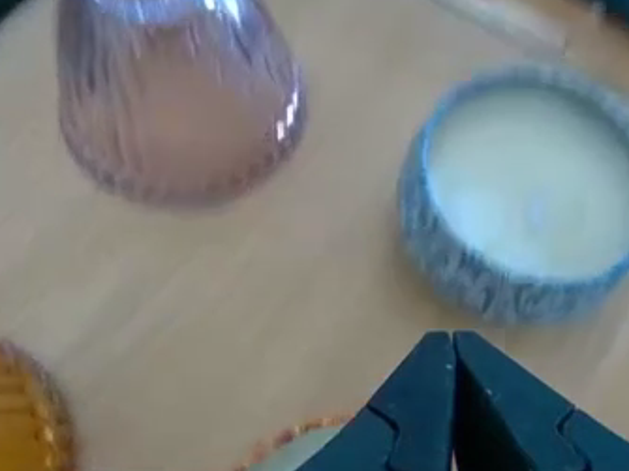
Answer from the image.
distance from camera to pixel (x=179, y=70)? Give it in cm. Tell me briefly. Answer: The distance from the camera to pixel (x=179, y=70) is 14.9 centimetres.
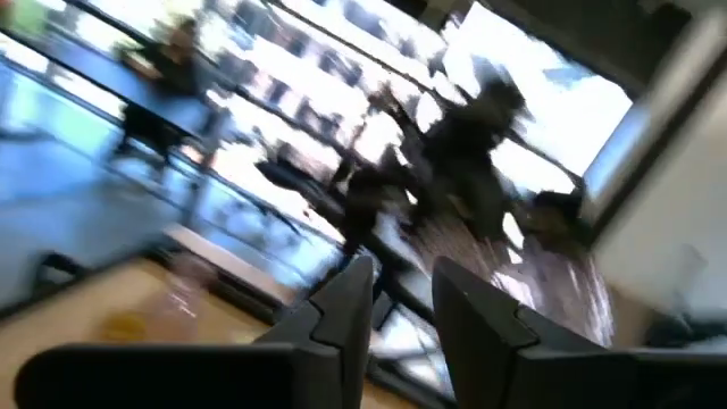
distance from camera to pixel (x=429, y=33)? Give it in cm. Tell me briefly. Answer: The distance from the camera to pixel (x=429, y=33) is 323.1 centimetres.
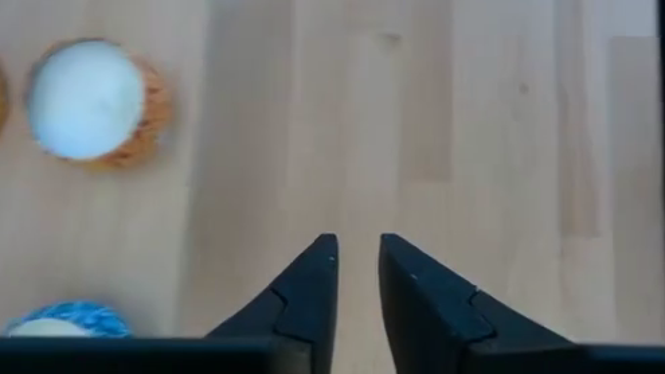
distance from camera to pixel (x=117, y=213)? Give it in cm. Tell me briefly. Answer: The distance from the camera to pixel (x=117, y=213) is 22.0 centimetres.
